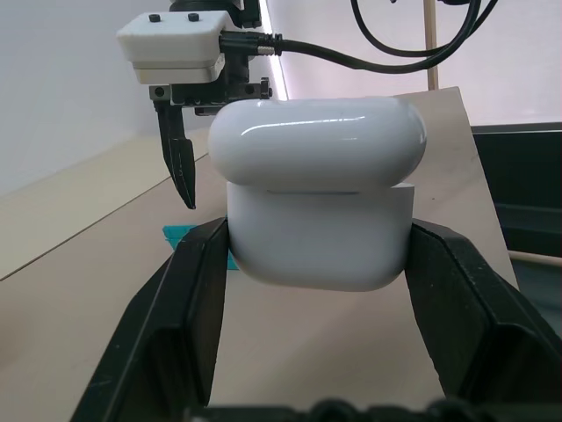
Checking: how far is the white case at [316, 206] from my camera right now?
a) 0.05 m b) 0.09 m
b) 0.09 m
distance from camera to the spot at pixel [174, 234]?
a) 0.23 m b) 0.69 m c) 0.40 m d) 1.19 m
a) 0.23 m
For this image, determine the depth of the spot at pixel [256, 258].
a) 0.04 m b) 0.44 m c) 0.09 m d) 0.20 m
c) 0.09 m
